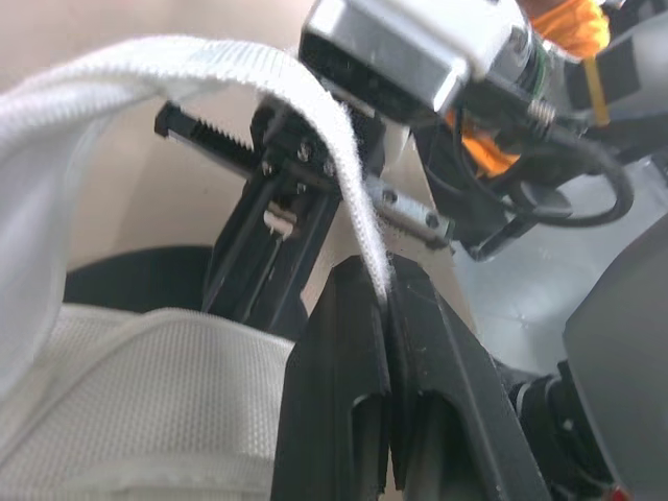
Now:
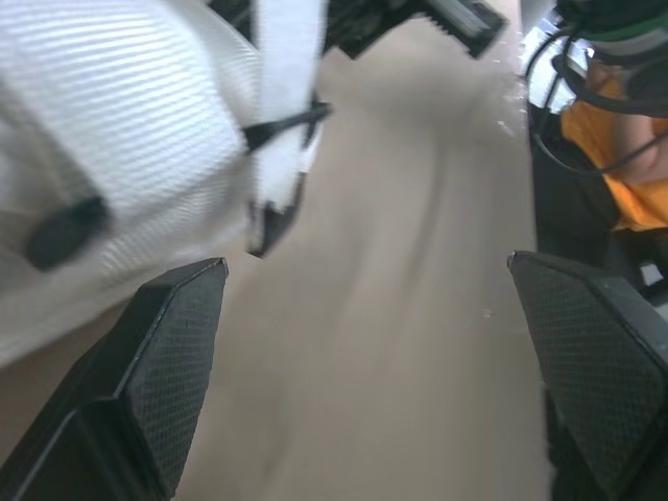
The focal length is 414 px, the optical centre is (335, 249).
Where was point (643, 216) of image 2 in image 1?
[494, 164]
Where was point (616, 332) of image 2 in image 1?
on the gripper
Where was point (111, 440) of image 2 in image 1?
on the gripper
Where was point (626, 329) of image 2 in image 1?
on the gripper
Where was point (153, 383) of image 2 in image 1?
on the gripper
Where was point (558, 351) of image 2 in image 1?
on the gripper
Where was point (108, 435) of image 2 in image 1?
on the gripper
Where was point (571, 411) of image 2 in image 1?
on the gripper
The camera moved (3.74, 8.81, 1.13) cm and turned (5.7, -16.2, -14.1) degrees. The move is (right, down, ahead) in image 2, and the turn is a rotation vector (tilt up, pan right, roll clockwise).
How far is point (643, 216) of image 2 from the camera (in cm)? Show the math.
Match in image 1: (494, 164)
Lens distortion: small
Without the rotation = (494, 164) rotated by (-5.7, 16.2, 14.1) degrees = (660, 259)
Shift in y = 259 - 216 = 43 px
Pixels from centre = 259 - 249 = 10 px
Depth = (focal length × move down - pixels from centre × move ahead) / shift = (414 × 8.81 - 10 × 1.13) / 43 = (3647.34 - 11.3) / 43 = 3636.04 / 43 = 84.6 cm
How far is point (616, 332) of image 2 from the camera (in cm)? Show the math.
Match in image 1: it moves with the camera, so can't triangulate
Estimated depth ≈ 6.5 cm
